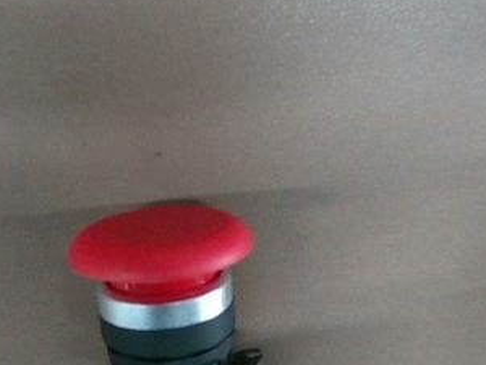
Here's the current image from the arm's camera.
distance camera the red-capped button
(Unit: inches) Approximately 4.8 inches.
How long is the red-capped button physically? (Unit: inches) That's around 1.5 inches.
